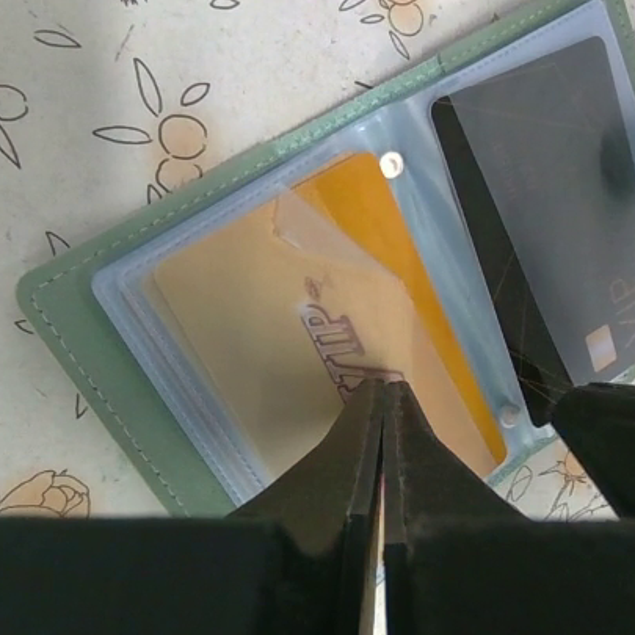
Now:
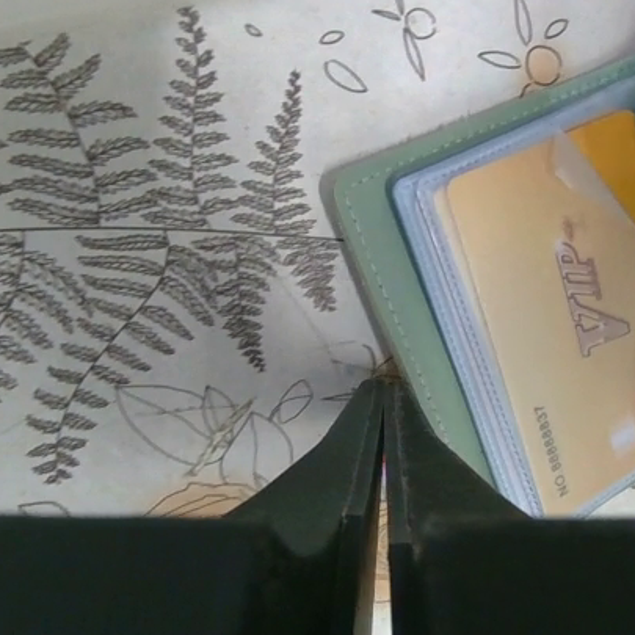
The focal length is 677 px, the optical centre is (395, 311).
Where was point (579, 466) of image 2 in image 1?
hidden
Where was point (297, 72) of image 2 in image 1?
out of view
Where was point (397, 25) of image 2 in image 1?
out of view
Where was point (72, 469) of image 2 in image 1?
out of view
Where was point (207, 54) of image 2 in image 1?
out of view
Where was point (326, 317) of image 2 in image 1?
out of view
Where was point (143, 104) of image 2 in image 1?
out of view
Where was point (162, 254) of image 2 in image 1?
out of view
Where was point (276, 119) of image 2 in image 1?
out of view
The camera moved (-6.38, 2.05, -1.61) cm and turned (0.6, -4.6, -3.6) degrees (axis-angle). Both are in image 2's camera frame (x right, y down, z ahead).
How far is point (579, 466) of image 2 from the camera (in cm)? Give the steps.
Same point in image 1: hidden, so can't triangulate
Depth ≈ 16.3 cm
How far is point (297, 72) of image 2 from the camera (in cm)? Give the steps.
Same point in image 1: out of view, so can't triangulate
Depth ≈ 13.6 cm
